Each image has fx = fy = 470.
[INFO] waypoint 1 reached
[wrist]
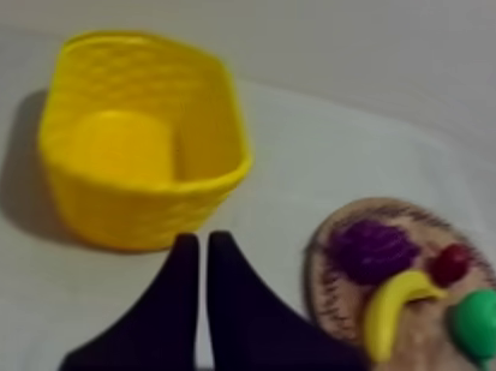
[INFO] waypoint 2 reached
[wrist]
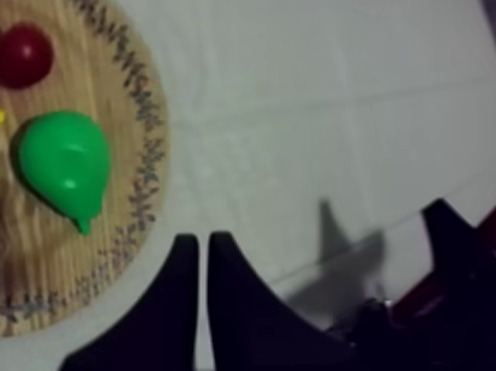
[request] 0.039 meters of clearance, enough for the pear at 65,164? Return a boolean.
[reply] false
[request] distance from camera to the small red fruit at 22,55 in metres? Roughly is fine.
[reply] 0.33 meters
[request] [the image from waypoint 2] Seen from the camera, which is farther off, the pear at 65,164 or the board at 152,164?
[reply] the board
